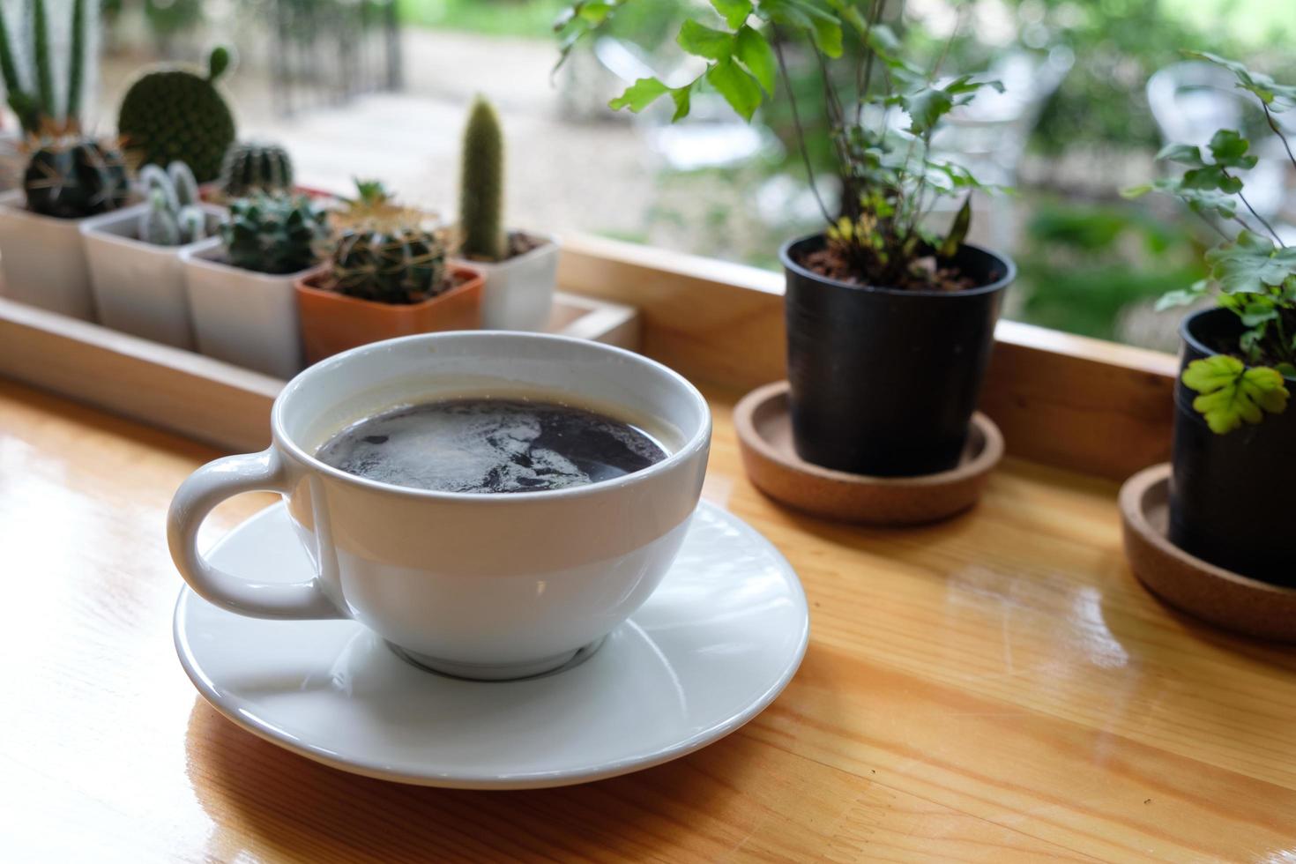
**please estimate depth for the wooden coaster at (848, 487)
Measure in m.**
Roughly 0.652 m

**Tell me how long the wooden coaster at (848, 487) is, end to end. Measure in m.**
Roughly 0.088 m

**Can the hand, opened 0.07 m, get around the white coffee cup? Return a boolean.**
False

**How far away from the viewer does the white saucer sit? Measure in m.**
Roughly 0.515 m

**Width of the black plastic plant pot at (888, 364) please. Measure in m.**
Roughly 0.097 m

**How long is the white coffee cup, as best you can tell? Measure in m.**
Roughly 0.151 m

